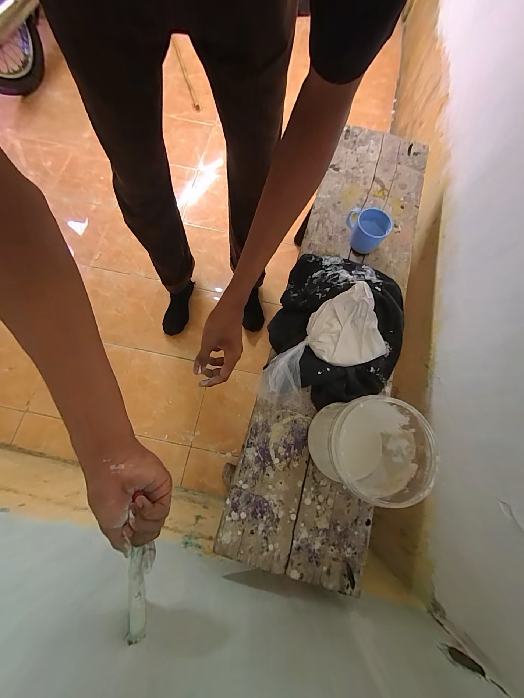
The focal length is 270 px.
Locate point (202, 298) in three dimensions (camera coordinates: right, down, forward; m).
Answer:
(-0.242, -0.206, 1.076)

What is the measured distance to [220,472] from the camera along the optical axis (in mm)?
896

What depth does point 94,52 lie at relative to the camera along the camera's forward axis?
17.48 inches

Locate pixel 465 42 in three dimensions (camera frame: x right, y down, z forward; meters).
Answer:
(0.639, -0.963, 0.835)

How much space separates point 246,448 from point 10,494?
557 mm

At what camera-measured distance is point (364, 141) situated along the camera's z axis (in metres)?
0.72

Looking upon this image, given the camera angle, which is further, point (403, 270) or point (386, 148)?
point (386, 148)

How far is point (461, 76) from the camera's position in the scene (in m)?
0.83

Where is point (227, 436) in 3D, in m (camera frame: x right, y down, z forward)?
(-0.124, 0.314, 0.951)

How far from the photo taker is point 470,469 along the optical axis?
1.560 feet

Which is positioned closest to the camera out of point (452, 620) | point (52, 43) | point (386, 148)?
point (452, 620)

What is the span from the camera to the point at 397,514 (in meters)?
0.63

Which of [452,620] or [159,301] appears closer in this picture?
[452,620]

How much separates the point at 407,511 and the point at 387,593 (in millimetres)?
170

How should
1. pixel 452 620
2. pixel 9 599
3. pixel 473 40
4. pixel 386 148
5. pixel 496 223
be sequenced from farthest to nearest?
1. pixel 473 40
2. pixel 386 148
3. pixel 496 223
4. pixel 452 620
5. pixel 9 599

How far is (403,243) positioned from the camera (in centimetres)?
63.4

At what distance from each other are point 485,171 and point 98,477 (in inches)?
37.25

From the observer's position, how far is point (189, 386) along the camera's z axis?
0.98 metres

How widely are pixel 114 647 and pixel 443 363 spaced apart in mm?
712

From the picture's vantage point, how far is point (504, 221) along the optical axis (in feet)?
1.72

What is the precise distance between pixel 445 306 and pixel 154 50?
0.77 metres

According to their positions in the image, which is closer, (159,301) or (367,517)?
(367,517)

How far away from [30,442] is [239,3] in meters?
1.24
